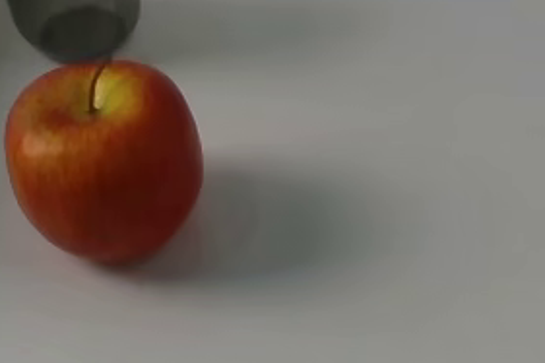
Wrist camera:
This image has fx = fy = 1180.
the red apple breadth: 7.7cm
the red apple depth: 45.0cm
